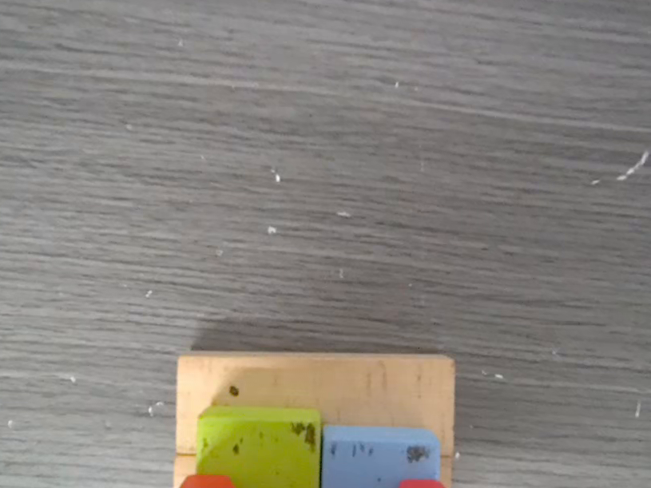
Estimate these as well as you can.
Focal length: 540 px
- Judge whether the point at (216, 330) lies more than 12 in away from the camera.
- no
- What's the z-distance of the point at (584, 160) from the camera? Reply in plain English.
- The distance between the lens and the point at (584, 160) is 16.0 cm.
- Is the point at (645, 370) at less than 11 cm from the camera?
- no
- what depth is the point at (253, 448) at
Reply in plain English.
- The range from the camera to the point at (253, 448) is 12.4 cm.
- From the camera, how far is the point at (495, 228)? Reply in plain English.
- The point at (495, 228) is at a depth of 15.8 cm.
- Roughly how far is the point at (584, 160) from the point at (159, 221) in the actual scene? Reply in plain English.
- The distance from the point at (584, 160) to the point at (159, 221) is 12.6 cm.
